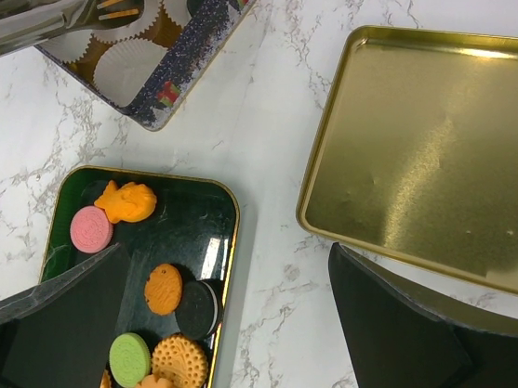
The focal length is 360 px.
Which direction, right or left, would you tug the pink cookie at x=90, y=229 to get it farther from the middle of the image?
left
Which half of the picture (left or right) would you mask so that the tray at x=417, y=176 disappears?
right
